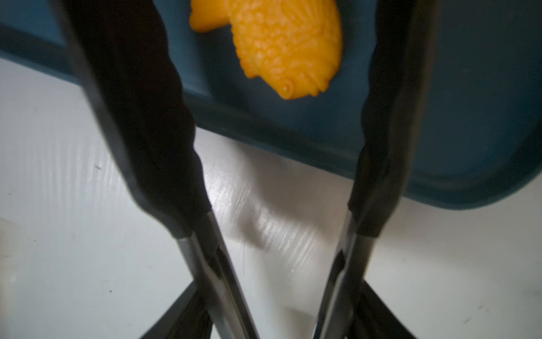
**how far till the fingertips are even with the blue tray seen at 478,153
[centimetres] Number only.**
2.7

**What's the approach-axis offset to the orange fish cookie seen at 286,33 from the fingertips? [centimetres] Number only.**
1.4

**In the wrist camera, up or down from the end effector centerline, how far is the orange fish cookie seen at 286,33? [centimetres] Number only. Use signs: + is down.**
-9.7

**Right or left: which way to slide the gripper toward the blue tray seen at 478,153?**
right

**Tell me whether the hand should shift up or down, as the wrist camera sees it, to point at the blue tray seen at 478,153.**
up

**How far must the arm move sideways so the gripper is aligned with the orange fish cookie seen at 286,33? [centimetres] Number only. Use signs: + is right.**
0.3

